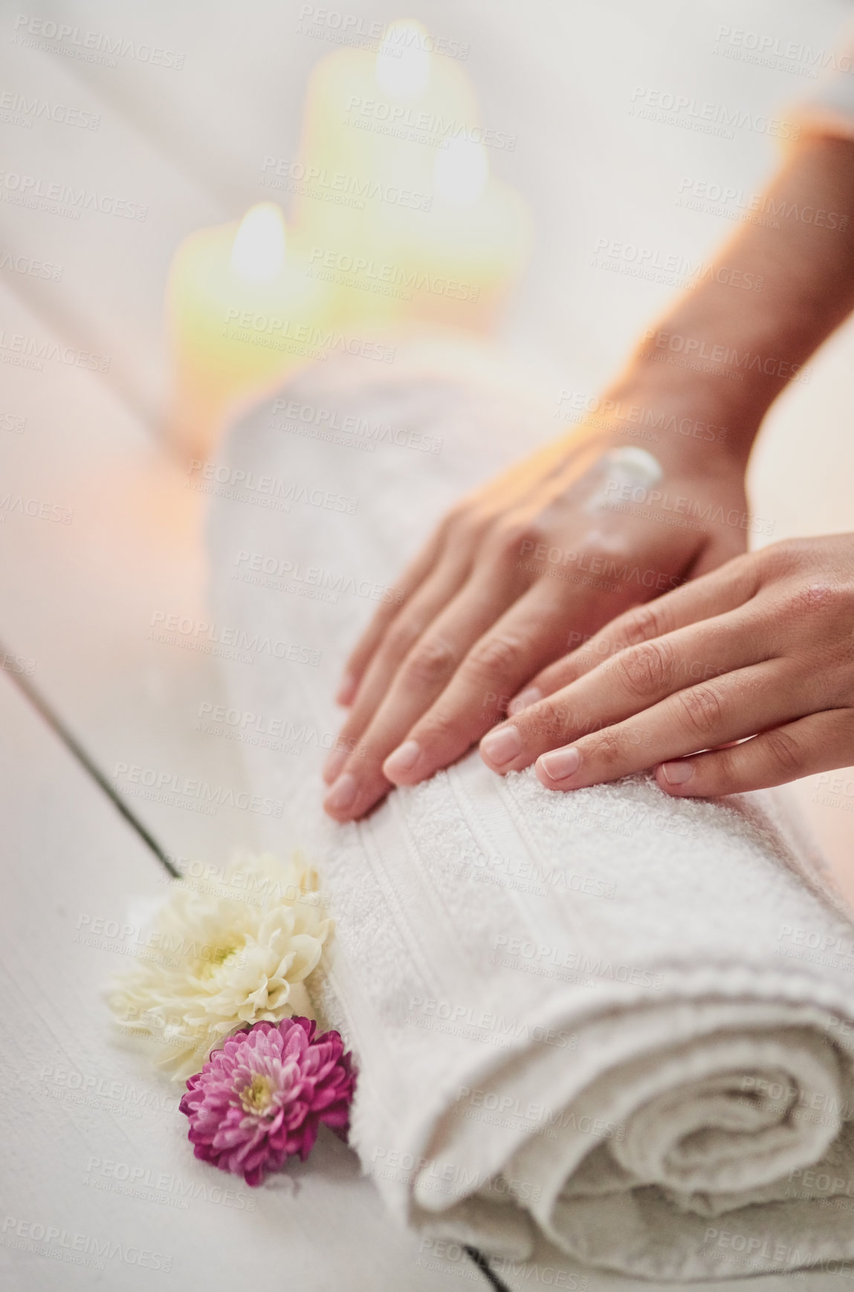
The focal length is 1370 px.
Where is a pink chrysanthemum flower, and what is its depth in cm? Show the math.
Position in the image: (269, 1097)
Opposite edges: (195, 1148), (343, 1045)
Apparent size = sqrt((343 - 195)**2 + (1148 - 1045)**2) = 180 px
Actual size ~ 4.7 cm
Depth = focal length * actual size / apparent size = 1370 * 4.7 / 180 = 35.8 cm
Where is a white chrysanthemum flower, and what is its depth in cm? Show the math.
Position in the image: (224, 959)
Opposite edges: (143, 1036), (311, 871)
Apparent size = sqrt((311 - 143)**2 + (1036 - 871)**2) = 235 px
Actual size ~ 6.6 cm
Depth = focal length * actual size / apparent size = 1370 * 6.6 / 235 = 38.5 cm
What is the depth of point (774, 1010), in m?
0.322
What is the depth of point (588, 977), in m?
0.326
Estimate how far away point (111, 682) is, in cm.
51.0
